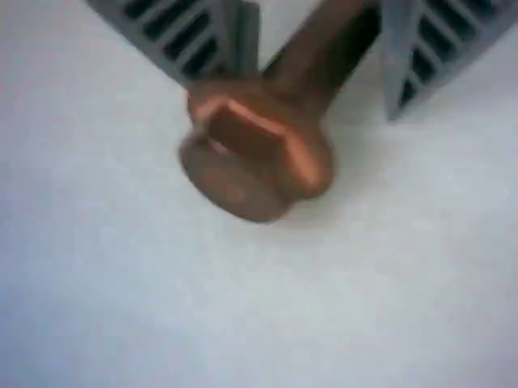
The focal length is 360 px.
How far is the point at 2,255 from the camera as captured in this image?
12.2 cm

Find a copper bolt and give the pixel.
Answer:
[259, 155]
